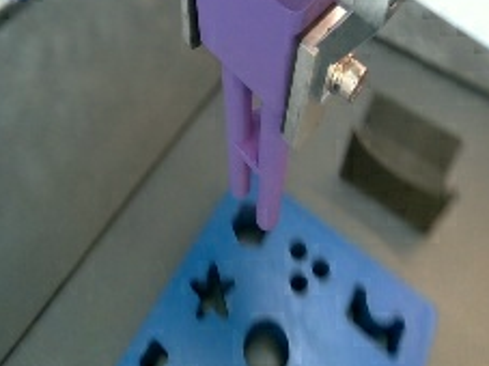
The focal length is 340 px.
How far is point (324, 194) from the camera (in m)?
0.441
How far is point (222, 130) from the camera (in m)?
0.496
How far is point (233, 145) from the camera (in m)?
0.200
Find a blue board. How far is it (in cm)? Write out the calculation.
Position in the image: (291, 319)
Edges: (158, 305), (429, 305)
Size in the image = 429 − 158 = 271 px
Real size ≈ 26.5 cm
Distance from the camera = focal length × real size ÷ size in the image = 340 × 26.5 ÷ 271 = 33.2 cm
